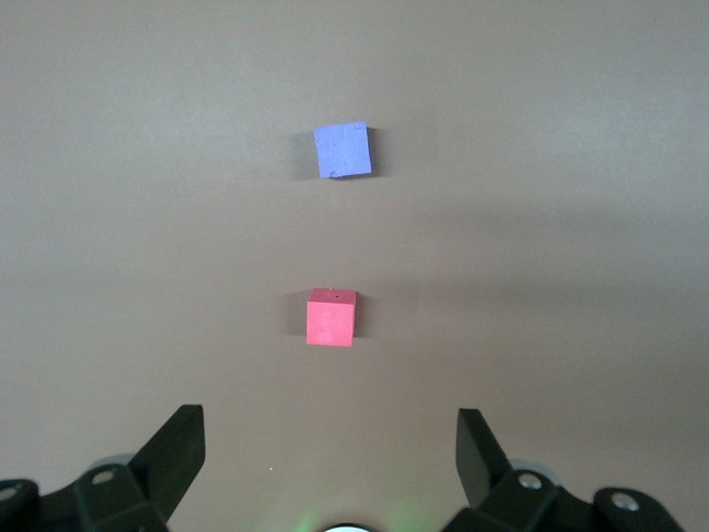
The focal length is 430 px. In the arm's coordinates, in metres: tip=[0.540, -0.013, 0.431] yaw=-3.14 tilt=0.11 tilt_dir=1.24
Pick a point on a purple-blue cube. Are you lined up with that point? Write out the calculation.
Purple-blue cube: at (340, 144)
Spot straight below the gripper: (362, 254)
Error right in the picture: about -0.021 m
Error up in the picture: about 0.141 m
Picture right, in the arm's axes = (cos(yaw), sin(yaw)) = (cos(-3.14), sin(-3.14)) = (-1.000, -0.002)
Picture up, in the arm's axes = (-sin(yaw), cos(yaw)) = (0.002, -1.000)
Move = error right * picture right + error up * picture up = -0.021 * (-1.000, -0.002) + 0.141 * (0.002, -1.000) = (0.021, -0.141) m
New position = tip + move = (0.540, -0.013) + (0.021, -0.141) = (0.561, -0.154) m
Length of the move = sqrt(0.021^2 + (-0.141)^2) = 0.143 m
Lined up (within 0.02 m)? 0.143 >= 0.02, so no
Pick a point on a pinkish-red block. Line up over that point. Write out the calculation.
Pinkish-red block: at (330, 305)
Spot straight below the gripper: (362, 254)
Error right in the picture: about -0.039 m
Error up in the picture: about -0.056 m
Picture right, in the arm's axes = (cos(yaw), sin(yaw)) = (cos(-3.14), sin(-3.14)) = (-1.000, -0.002)
Picture up, in the arm's axes = (-sin(yaw), cos(yaw)) = (0.002, -1.000)
Move = error right * picture right + error up * picture up = -0.039 * (-1.000, -0.002) + (-0.056) * (0.002, -1.000) = (0.039, 0.056) m
New position = tip + move = (0.540, -0.013) + (0.039, 0.056) = (0.579, 0.043) m
Length of the move = sqrt(0.039^2 + 0.056^2) = 0.068 m
Lined up already (within 0.02 m)? 0.068 >= 0.02, so no
